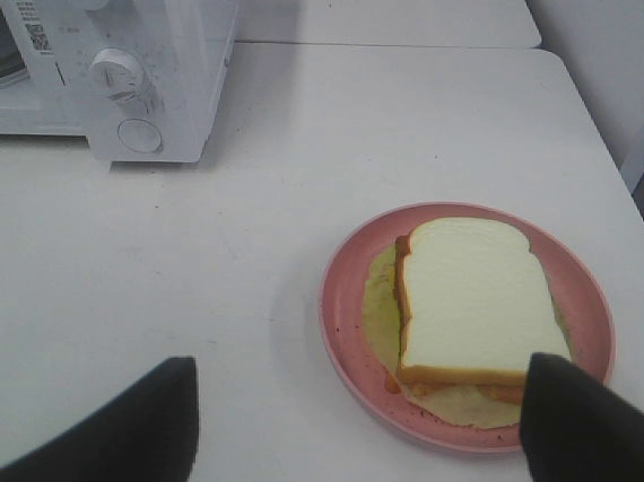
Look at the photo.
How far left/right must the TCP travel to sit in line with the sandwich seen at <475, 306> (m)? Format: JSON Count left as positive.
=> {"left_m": -0.080}
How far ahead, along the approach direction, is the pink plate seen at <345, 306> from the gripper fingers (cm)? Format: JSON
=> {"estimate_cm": 27.8}
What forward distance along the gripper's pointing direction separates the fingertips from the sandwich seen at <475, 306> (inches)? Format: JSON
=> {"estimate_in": 9.2}
